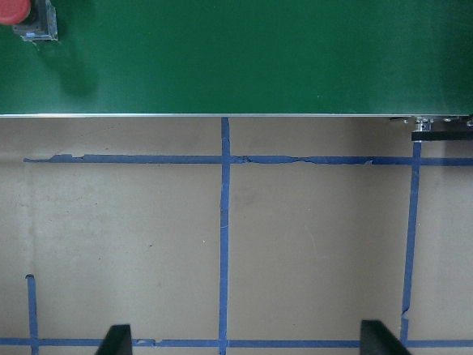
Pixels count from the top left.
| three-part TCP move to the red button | 193 millimeters left, 195 millimeters up, 182 millimeters forward. |
